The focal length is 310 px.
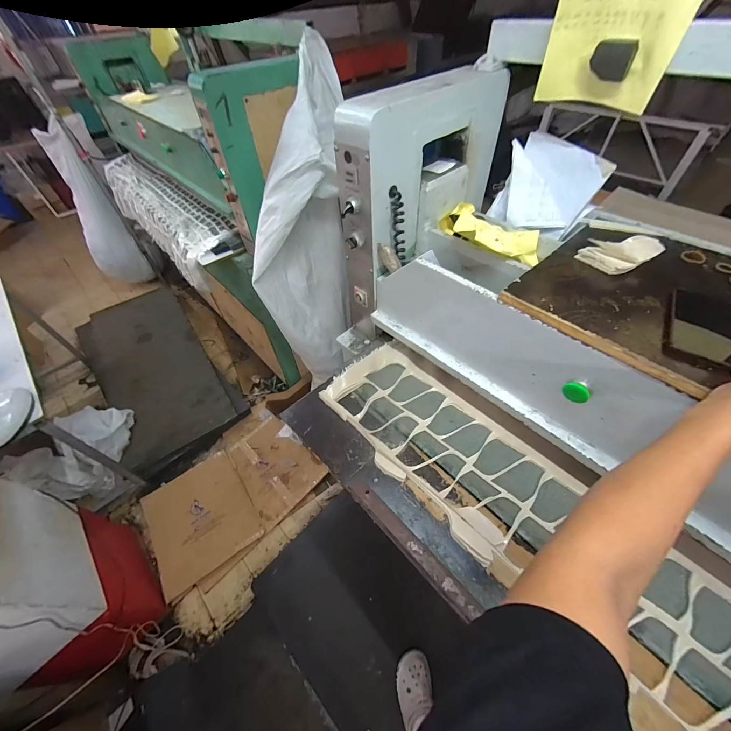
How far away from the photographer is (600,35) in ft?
1.847

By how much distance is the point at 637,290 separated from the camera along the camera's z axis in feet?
1.906

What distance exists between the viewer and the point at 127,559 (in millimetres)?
1285

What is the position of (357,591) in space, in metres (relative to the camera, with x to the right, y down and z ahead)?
(-0.035, 0.953, 1.316)

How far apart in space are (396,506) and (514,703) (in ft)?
1.495

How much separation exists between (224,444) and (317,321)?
1.053 meters

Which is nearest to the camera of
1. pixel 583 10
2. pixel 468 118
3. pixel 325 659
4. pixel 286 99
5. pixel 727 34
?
pixel 727 34

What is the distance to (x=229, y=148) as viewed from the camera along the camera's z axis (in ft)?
3.328

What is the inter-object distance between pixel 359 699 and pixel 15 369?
195.6 centimetres

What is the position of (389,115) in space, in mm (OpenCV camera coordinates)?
(43, -445, 556)

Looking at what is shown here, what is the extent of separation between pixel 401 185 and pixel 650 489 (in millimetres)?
666

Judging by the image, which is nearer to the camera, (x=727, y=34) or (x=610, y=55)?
(x=727, y=34)

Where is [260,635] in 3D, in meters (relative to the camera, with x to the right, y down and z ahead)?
(-0.442, 1.139, 1.316)

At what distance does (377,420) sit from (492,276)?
16.87 inches

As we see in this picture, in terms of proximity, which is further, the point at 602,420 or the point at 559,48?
the point at 559,48

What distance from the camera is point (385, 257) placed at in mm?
726

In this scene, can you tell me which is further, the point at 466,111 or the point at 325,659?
the point at 325,659

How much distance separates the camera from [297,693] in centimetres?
117.3

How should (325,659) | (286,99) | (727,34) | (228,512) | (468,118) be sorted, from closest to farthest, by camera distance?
(727,34), (468,118), (286,99), (325,659), (228,512)

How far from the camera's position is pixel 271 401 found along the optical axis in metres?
1.999

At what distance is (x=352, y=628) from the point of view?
1.266 meters

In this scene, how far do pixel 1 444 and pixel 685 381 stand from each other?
1.809 metres

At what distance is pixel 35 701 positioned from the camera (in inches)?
36.48
